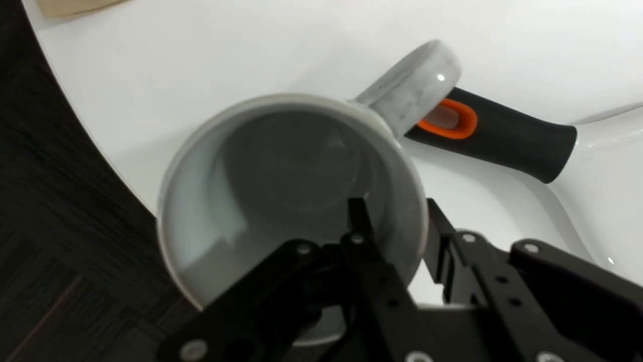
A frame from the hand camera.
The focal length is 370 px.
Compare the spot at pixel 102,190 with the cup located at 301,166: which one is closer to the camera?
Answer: The cup located at 301,166.
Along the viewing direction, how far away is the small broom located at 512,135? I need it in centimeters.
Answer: 22.2 cm.
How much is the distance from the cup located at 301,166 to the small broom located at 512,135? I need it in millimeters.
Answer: 128 mm.
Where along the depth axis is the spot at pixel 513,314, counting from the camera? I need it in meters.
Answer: 0.083 m.
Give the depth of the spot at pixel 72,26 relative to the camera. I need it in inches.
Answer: 8.4 in.
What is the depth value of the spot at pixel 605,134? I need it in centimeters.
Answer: 22.9 cm.
